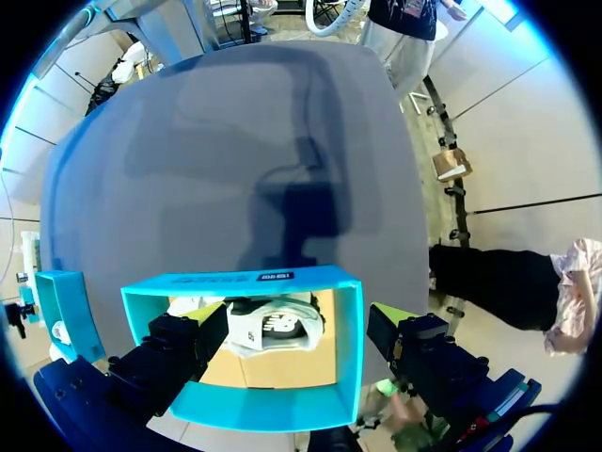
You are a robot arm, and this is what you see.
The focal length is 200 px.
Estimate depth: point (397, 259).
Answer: 0.389 m
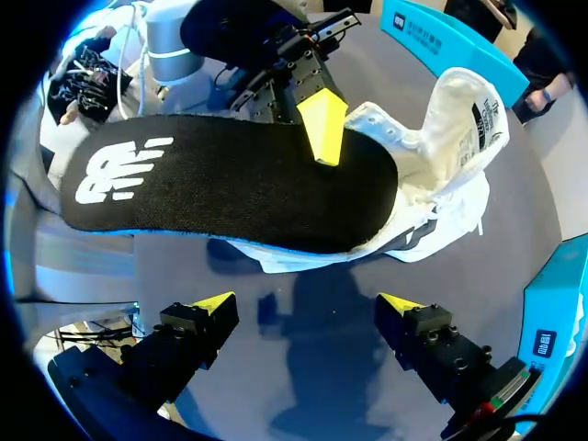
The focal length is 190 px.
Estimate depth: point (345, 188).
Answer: 0.099 m
